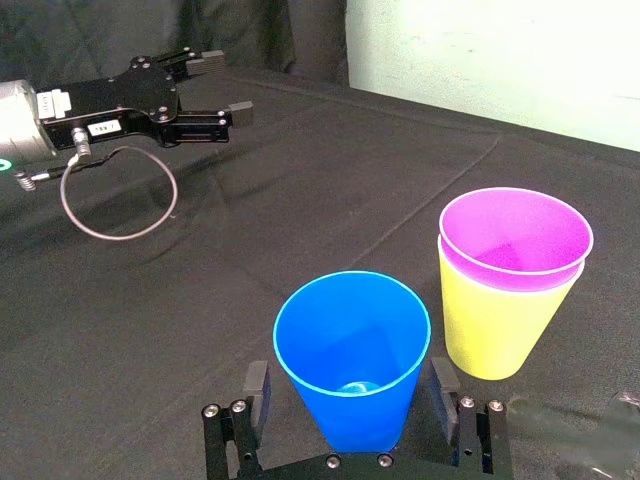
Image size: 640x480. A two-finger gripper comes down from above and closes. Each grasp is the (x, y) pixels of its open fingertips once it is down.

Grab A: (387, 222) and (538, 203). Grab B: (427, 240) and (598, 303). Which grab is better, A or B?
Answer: B

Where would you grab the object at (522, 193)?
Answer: [[417, 252], [601, 293]]

